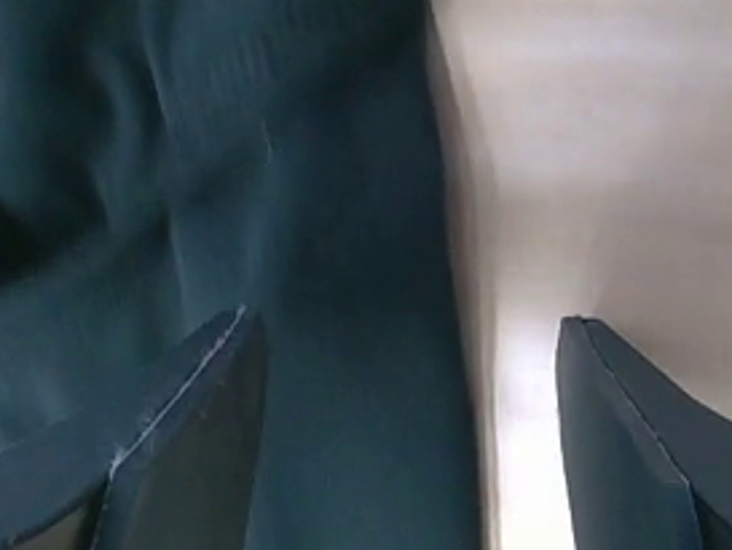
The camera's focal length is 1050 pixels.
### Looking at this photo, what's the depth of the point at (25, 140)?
7.4 inches

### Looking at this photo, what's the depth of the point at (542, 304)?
6.0 inches

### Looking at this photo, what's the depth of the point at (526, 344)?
6.2 inches

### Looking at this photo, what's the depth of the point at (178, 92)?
6.7 inches

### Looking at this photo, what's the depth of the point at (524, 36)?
5.7 inches

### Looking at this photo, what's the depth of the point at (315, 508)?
7.2 inches

